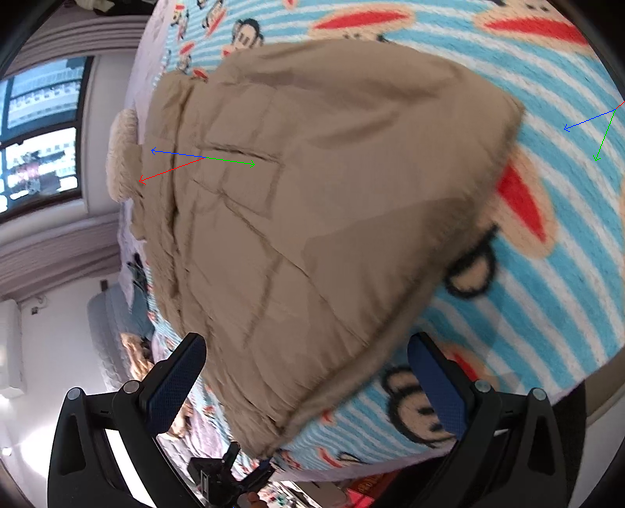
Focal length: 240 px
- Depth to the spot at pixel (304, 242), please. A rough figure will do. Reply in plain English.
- It's about 5 in away.
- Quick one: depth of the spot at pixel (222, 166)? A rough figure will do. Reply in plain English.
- The camera is 6 in from the spot at pixel (222, 166).
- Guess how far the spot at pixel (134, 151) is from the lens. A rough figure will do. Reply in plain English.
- Somewhere near 14 in.
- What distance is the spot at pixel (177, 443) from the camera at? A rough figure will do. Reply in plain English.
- Its depth is about 35 in.
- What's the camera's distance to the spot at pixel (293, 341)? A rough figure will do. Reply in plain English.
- Close to 6 in.
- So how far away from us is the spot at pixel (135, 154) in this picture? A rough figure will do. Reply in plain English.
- 14 in.
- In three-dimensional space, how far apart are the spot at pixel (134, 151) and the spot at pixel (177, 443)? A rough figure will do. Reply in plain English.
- It's about 53 in.
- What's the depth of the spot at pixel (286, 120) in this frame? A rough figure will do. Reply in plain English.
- Estimated at 4 in.
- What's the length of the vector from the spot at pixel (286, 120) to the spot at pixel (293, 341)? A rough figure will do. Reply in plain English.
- Approximately 5 in.
